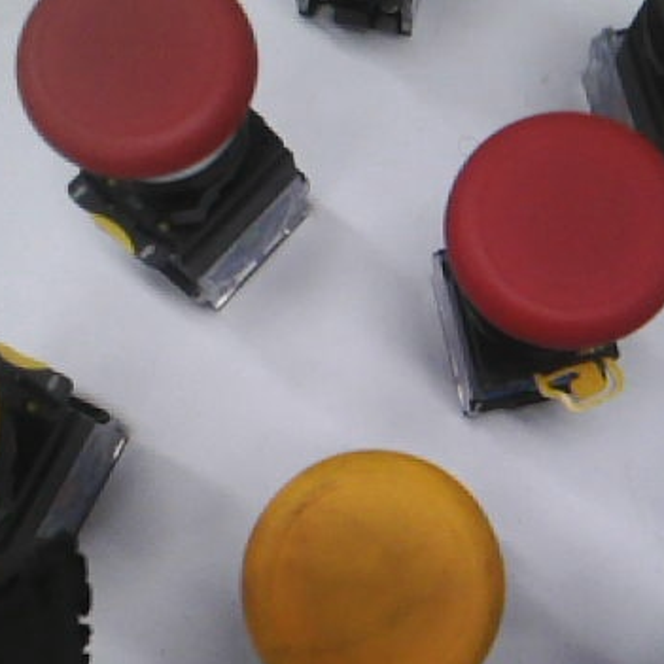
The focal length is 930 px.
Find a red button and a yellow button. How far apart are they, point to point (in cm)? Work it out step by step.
Red button: pixel (568, 224), depth ≈ 14.3 cm
Yellow button: pixel (373, 587), depth ≈ 13.1 cm
Difference across the image ≈ 6.1 cm
Depth difference = 14.3 - 13.1 = 1.2 cm
Total distance = sqrt(difference across the image^2 + depth difference^2) = sqrt(6.1^2 + 1.2^2) = 6.2 cm
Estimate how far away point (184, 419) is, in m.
0.211
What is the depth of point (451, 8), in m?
0.233
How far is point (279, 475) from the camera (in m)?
0.208
